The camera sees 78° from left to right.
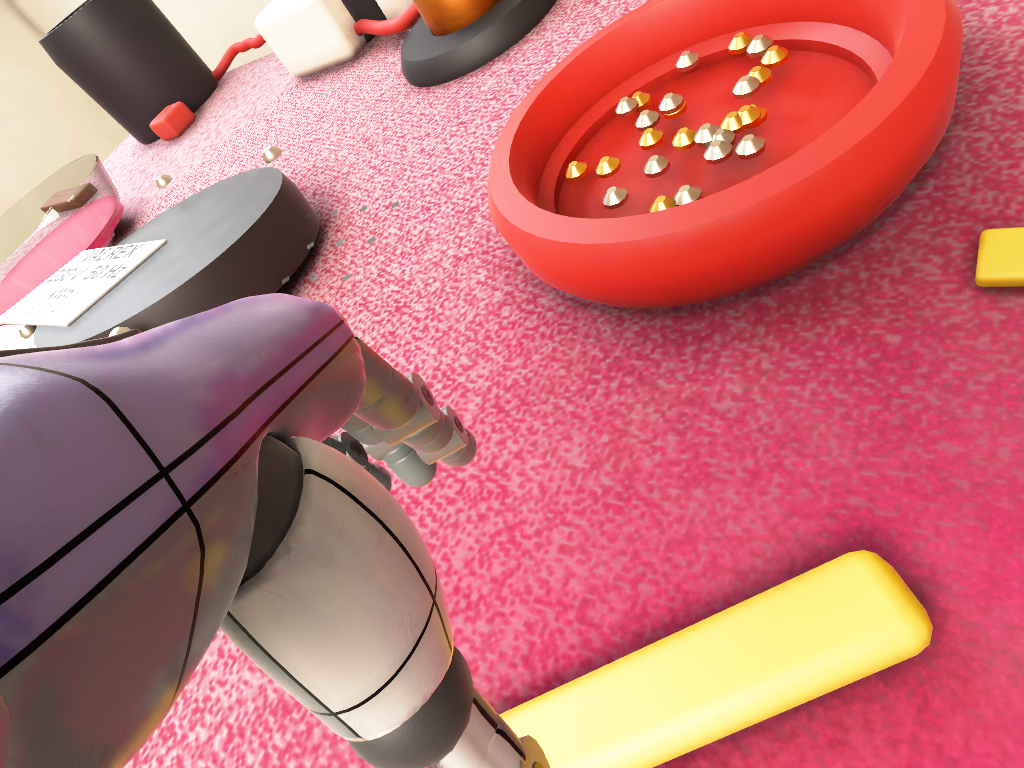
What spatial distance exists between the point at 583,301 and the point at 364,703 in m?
0.314

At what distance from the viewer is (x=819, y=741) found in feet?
0.678

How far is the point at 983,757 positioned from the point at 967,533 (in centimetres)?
7.1

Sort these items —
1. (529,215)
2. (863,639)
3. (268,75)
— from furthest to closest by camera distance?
1. (268,75)
2. (529,215)
3. (863,639)

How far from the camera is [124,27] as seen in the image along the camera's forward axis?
1106 mm

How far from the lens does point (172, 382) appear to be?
0.074 m

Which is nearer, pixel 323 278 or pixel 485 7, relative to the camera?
pixel 323 278

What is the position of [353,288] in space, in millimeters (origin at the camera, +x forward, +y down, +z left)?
(527, -80, 133)

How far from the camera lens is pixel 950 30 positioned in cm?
29.6

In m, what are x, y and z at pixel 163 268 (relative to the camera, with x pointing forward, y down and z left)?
(0.551, -0.101, 0.305)

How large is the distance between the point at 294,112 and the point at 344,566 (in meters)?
0.965

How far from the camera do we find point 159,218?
0.692m

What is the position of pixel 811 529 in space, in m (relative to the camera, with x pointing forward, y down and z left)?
(0.246, 0.057, -0.117)

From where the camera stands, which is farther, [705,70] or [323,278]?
[323,278]

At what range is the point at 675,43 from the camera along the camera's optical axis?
45.6cm

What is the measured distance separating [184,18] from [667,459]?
7.334 ft

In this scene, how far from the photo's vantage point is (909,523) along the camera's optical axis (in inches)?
9.10

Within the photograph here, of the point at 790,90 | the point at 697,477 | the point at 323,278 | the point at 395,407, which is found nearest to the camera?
the point at 395,407

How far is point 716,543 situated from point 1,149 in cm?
281.9

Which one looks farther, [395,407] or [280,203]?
[280,203]

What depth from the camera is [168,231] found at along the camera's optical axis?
63.5cm

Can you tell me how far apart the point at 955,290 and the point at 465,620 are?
0.264 m

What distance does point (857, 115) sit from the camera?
28.5cm
